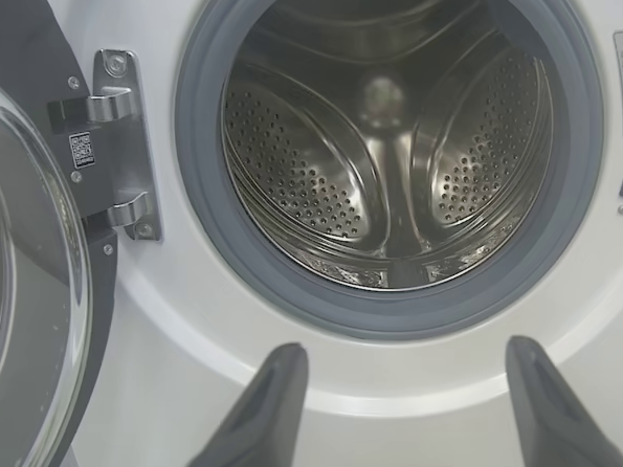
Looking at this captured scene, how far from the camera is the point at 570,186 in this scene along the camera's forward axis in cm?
40.8

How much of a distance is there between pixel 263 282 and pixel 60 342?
0.20 metres

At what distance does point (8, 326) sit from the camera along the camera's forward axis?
316mm

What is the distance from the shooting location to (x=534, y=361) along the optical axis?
0.09m

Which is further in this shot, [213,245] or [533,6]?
[213,245]

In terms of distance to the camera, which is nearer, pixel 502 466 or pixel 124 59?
pixel 124 59

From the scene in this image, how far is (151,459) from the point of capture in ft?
1.74

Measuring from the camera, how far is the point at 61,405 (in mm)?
283

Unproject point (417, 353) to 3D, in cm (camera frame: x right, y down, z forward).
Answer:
(10.1, 11.6, 48.3)

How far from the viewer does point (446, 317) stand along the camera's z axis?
18.36 inches

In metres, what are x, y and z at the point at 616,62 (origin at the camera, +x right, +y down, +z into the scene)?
(0.229, -0.133, 0.371)

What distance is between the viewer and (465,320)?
465 mm

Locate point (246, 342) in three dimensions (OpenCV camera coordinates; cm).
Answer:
(-5.9, 10.2, 48.9)

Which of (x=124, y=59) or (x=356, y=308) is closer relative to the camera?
(x=124, y=59)

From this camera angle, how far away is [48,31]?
341 millimetres

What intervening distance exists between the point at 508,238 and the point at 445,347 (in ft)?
0.40

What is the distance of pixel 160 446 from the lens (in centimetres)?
52.2

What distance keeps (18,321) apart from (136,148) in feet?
0.53

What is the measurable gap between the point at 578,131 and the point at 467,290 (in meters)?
0.17

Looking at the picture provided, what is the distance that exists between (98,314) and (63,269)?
0.13 meters

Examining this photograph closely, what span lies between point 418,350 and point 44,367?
1.011 ft
